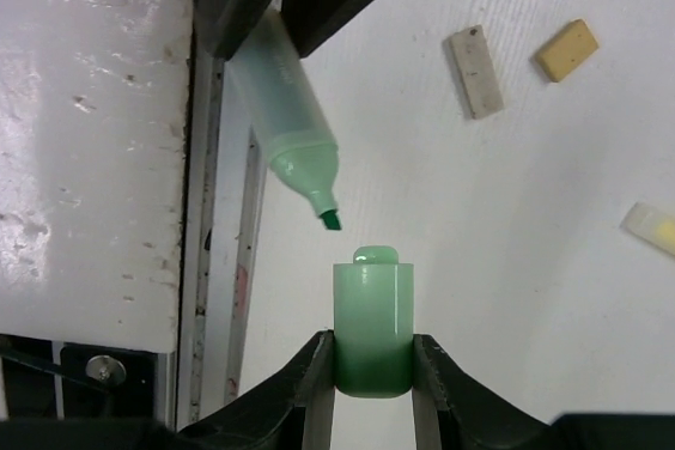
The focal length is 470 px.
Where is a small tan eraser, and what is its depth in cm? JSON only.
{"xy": [575, 43], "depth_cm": 29.4}
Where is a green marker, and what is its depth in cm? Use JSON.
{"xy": [298, 145], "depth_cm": 14.1}
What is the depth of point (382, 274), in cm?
13.4
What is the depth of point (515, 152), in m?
0.329
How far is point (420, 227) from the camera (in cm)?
34.6
